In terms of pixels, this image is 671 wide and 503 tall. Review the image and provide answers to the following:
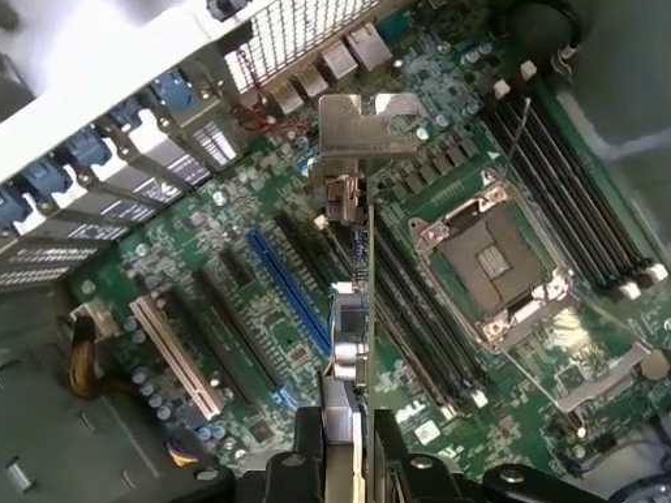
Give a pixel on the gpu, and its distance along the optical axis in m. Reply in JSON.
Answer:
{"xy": [351, 338], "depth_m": 0.146}

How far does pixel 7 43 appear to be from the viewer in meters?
0.32

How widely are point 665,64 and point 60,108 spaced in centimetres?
26.4

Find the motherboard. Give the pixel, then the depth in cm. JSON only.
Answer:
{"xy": [478, 90], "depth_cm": 32.8}

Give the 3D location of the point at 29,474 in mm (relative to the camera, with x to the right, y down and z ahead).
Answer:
(-126, 92, 199)

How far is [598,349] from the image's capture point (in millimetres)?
332

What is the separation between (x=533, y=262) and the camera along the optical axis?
32.9cm

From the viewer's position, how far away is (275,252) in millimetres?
319

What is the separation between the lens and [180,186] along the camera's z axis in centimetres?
29.6

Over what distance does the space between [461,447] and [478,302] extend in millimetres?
93

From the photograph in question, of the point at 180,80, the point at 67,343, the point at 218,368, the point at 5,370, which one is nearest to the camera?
the point at 180,80

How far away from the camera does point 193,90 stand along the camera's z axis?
0.21 metres

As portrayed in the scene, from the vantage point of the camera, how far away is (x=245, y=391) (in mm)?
310

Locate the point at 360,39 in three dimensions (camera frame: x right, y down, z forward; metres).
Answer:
(0.014, -0.120, 0.295)

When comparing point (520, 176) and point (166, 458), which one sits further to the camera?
point (520, 176)

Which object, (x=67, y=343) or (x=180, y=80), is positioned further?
(x=67, y=343)

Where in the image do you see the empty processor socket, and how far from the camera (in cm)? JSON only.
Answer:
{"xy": [489, 262], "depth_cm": 32.7}

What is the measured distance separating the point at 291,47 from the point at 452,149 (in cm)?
11.8

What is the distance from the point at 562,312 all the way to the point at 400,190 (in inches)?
5.07

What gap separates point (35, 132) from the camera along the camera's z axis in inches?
6.52
